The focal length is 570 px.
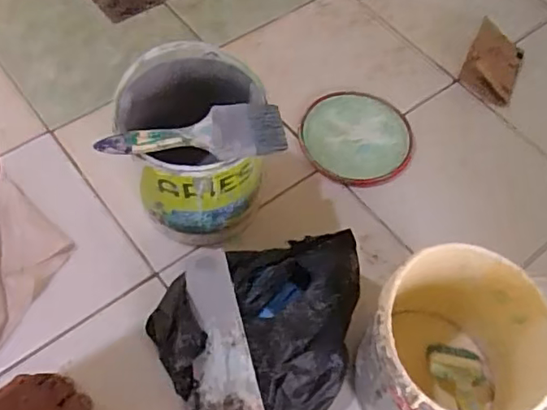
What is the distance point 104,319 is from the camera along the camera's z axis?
2.447ft

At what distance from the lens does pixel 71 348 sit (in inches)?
28.43

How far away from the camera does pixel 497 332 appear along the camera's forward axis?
0.651m

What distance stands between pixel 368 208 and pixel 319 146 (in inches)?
5.22

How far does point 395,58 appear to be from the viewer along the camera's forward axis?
1.012 meters

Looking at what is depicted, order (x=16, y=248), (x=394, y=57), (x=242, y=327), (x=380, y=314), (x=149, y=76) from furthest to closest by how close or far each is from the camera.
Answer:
(x=394, y=57) → (x=16, y=248) → (x=149, y=76) → (x=242, y=327) → (x=380, y=314)

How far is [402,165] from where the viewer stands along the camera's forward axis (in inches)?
34.48

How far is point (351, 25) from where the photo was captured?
107.1cm

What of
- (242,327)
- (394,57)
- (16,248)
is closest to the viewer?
(242,327)

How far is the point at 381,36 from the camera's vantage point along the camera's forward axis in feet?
3.444

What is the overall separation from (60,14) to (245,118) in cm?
58.8

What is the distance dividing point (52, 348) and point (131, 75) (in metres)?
0.357

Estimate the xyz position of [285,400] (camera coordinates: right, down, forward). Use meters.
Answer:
(0.014, 0.218, 0.641)

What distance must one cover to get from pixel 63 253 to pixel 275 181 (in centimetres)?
31.6

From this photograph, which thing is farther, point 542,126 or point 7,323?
point 542,126

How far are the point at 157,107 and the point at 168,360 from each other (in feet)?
1.038

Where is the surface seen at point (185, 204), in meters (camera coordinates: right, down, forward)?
(-0.108, -0.001, 0.710)

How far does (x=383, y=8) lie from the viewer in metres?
1.138

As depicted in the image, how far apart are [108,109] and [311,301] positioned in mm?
485

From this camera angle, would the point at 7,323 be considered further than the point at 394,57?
No

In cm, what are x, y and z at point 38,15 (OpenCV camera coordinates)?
(-43.9, -35.4, 107.5)

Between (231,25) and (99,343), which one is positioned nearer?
(99,343)

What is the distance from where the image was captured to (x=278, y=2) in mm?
1101
